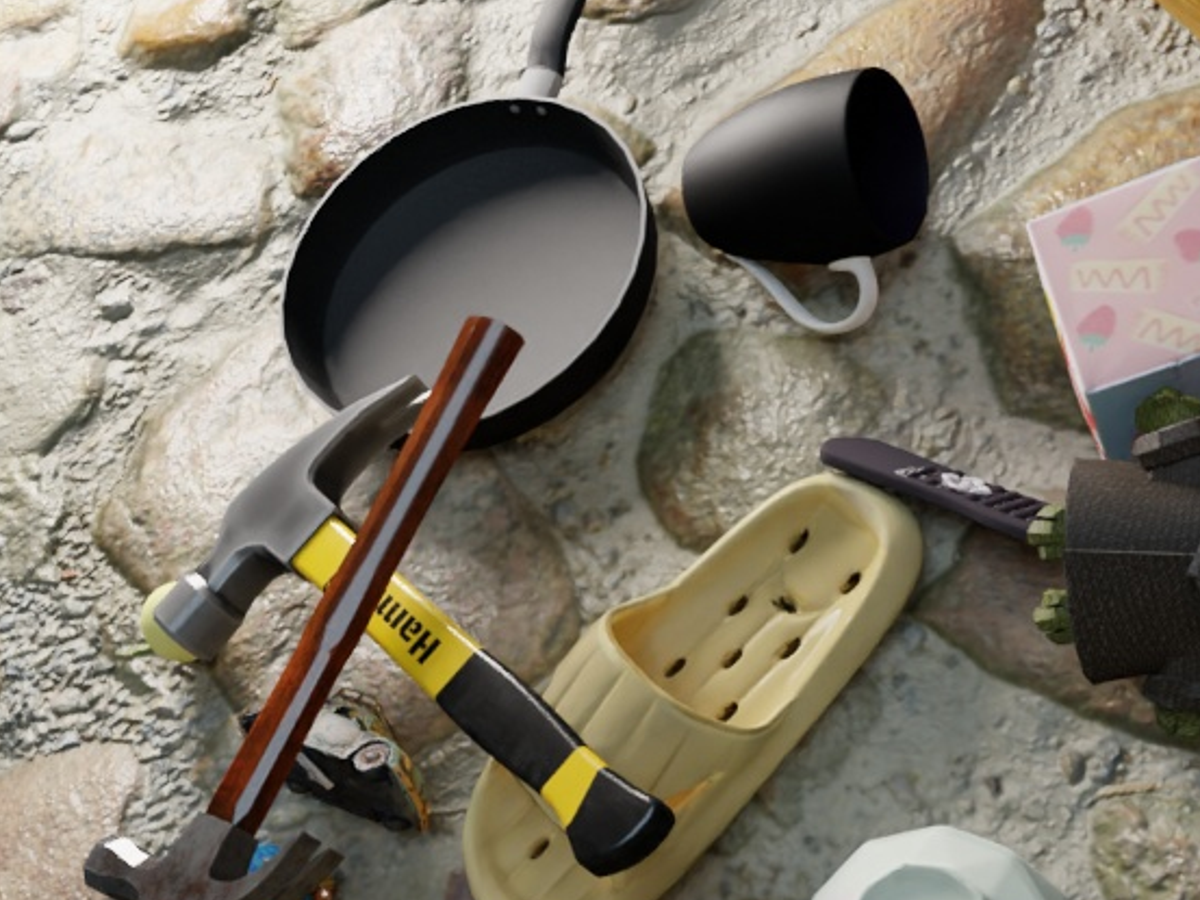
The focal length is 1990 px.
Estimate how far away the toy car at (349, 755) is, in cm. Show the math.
Edge pixels: (293, 765), (430, 819)
Real size ≈ 6.8 cm
Apparent size = √((430 - 293)² + (819 - 765)²) = 147 px
Depth = focal length × real size / apparent size = 1990 × 6.8 / 147 = 92.1 cm
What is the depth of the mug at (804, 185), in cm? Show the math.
Edge pixels: (826, 74), (824, 334)
Real size ≈ 12.4 cm
Apparent size = √((826 - 824)² + (334 - 74)²) = 260 px
Depth = focal length × real size / apparent size = 1990 × 12.4 / 260 = 94.9 cm
